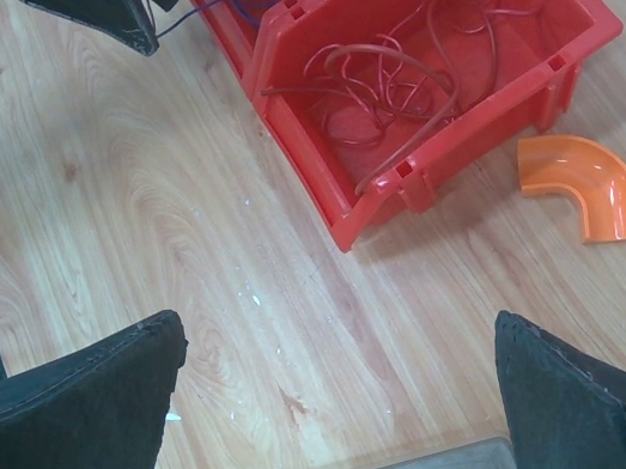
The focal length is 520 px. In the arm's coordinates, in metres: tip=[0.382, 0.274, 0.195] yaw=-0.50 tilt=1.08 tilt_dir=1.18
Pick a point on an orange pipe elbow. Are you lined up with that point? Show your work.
Orange pipe elbow: pixel (569, 168)
Where the gripper would land, going straight down: (408, 346)
Error right in the picture ≈ 0.099 m
Error up in the picture ≈ 0.101 m
Picture right, in the arm's axes = (cos(yaw), sin(yaw)) = (cos(-0.50), sin(-0.50)) = (0.878, -0.479)
Picture up, in the arm's axes = (-sin(yaw), cos(yaw)) = (0.479, 0.878)
Move = error right × picture right + error up × picture up = 0.099 × (0.878, -0.479) + 0.101 × (0.479, 0.878) = (0.135, 0.041) m
New position = tip + move = (0.382, 0.274) + (0.135, 0.041) = (0.517, 0.315) m
Distance to move = √(0.135² + 0.041²) = 0.141 m
Lined up (within 0.02 m)? 0.141 ≥ 0.02, so no
